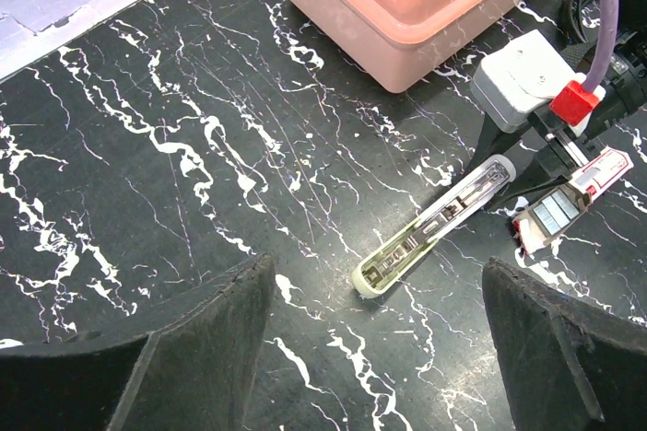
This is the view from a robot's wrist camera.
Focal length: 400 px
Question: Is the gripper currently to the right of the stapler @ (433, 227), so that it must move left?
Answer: nope

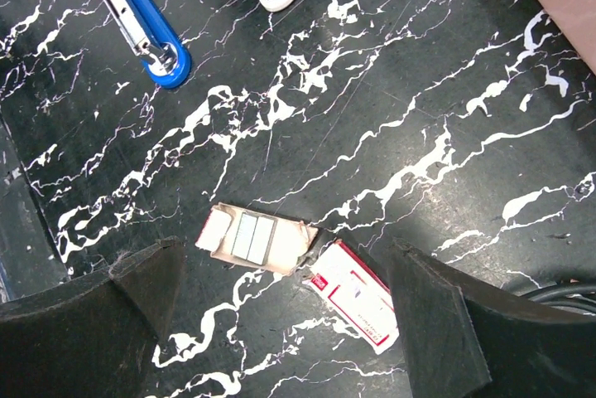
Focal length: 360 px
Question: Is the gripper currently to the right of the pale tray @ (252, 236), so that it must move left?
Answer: yep

